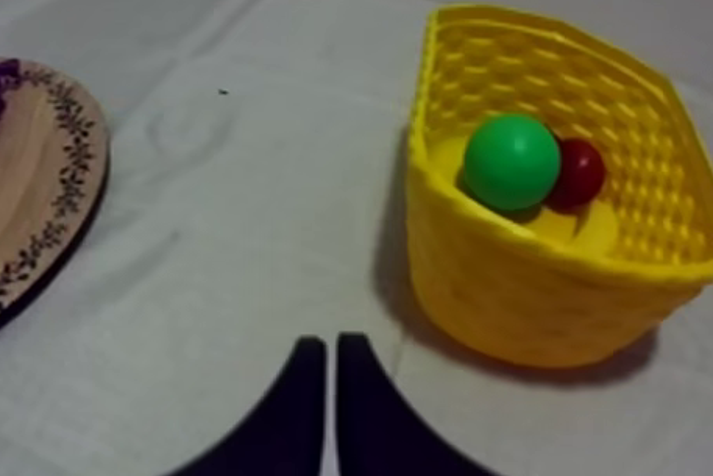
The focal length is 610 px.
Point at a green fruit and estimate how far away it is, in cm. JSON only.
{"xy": [510, 161], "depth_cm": 36.5}
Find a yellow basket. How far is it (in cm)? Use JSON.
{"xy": [543, 298], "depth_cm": 25.7}
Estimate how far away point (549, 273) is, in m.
0.24
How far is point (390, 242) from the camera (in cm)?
36.7
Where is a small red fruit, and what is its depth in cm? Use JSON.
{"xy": [581, 180], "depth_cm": 39.0}
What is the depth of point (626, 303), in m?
0.25
